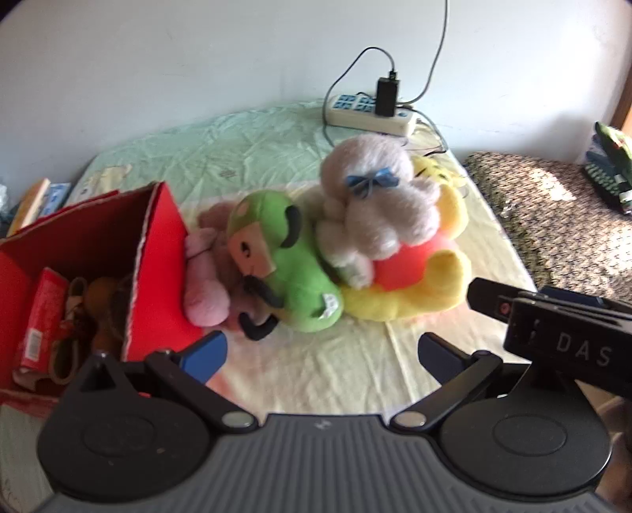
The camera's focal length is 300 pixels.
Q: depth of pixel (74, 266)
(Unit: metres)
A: 0.254 metres
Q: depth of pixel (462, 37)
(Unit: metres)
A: 0.467 metres
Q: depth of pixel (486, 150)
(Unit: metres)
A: 0.739 metres
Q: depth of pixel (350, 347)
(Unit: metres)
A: 0.265 metres
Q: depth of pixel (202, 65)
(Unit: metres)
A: 0.459 metres
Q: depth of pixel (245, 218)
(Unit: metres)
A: 0.235 metres
